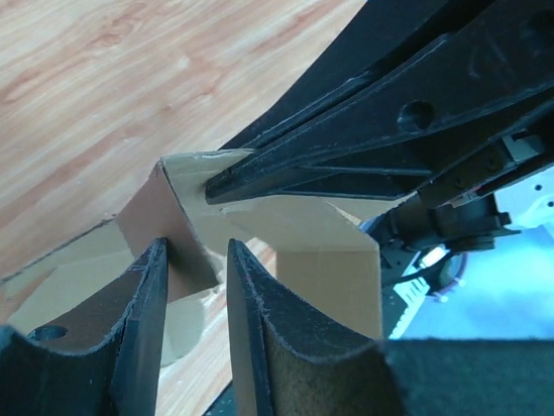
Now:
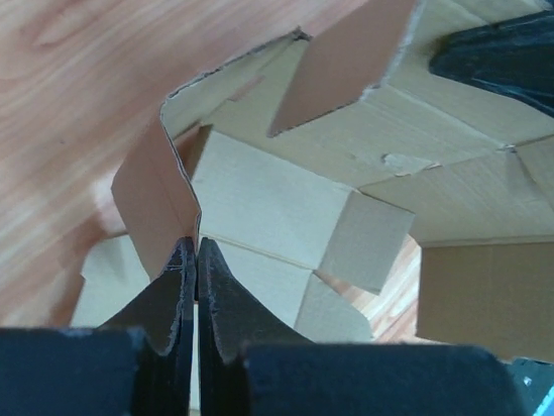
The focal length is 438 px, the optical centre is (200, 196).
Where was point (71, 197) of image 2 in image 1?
[23, 176]
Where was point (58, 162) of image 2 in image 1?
[16, 157]
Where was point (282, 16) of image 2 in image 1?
[144, 82]
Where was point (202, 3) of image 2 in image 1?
[96, 78]
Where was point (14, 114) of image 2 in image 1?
out of view
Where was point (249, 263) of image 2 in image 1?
hidden
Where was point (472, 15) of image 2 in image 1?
moved
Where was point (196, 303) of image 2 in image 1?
on the gripper
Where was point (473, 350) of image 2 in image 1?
on the gripper
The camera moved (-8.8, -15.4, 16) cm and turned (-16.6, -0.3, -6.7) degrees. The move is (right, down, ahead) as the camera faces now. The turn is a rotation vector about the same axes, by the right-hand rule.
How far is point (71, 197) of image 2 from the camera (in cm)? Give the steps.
Match in image 1: (23, 176)
Lens distortion: small
With the camera's turn undone = (23, 176) rotated by (16.6, 0.3, 6.7) degrees = (26, 21)
Parallax in y = 21 - 197 = -176 px
Pixels from centre = 21 - 196 = -175 px
Depth = (focal length * move down - pixels from centre * move ahead) / parallax = (438 * (-15.4) - (-175) * 16) / (-176) = (-6745.2 - (-2800)) / (-176) = -3945.2 / (-176) = 22.4 cm
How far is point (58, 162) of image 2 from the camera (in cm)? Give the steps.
Match in image 1: (16, 157)
Lens distortion: small
With the camera's turn undone = (16, 157) rotated by (16.6, 0.3, 6.7) degrees = (18, -1)
Parallax in y = -1 - 162 = -163 px
Pixels from centre = -1 - 196 = -197 px
Depth = (focal length * move down - pixels from centre * move ahead) / parallax = (438 * (-15.4) - (-197) * 16) / (-163) = (-6745.2 - (-3152)) / (-163) = -3593.2 / (-163) = 22.0 cm
